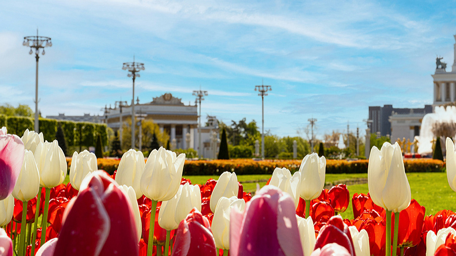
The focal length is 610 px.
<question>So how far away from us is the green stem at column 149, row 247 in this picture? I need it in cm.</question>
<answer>Roughly 60.4 centimeters.</answer>
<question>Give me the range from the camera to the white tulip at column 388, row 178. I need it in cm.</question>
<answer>Maybe 56.6 centimeters.</answer>
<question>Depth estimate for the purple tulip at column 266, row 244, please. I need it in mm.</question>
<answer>409 millimeters, roughly.</answer>
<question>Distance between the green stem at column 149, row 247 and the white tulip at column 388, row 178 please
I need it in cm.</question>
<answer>I'd say 24.5 centimeters.</answer>
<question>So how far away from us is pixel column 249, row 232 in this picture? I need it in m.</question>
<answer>The depth is 0.408 meters.</answer>
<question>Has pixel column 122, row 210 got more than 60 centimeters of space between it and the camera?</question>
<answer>No.</answer>
